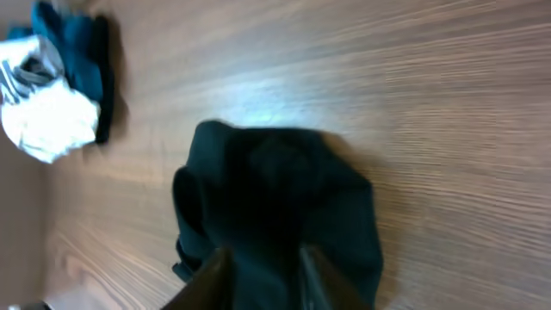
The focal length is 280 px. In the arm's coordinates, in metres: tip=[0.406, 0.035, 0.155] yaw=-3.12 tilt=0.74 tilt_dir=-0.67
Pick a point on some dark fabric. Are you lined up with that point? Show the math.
Dark fabric: pixel (270, 195)
Where the gripper would land, going straight down: (390, 199)
Offset right in the image ≈ -0.100 m
Offset up in the image ≈ -0.001 m
Image right, in the arm's axes = (cos(yaw), sin(yaw)) = (cos(-3.12), sin(-3.12)) = (-1.000, -0.022)
Image up, in the arm's axes = (-sin(yaw), cos(yaw)) = (0.022, -1.000)
Move = offset right * image right + offset up * image up = -0.100 * (-1.000, -0.022) + (-0.001) * (0.022, -1.000) = (0.100, 0.003) m
New position = tip + move = (0.406, 0.035) + (0.100, 0.003) = (0.506, 0.038) m
Distance to move = sqrt(0.100^2 + 0.003^2) = 0.100 m
Lined up (within 0.02 m)? 0.100 >= 0.02, so no
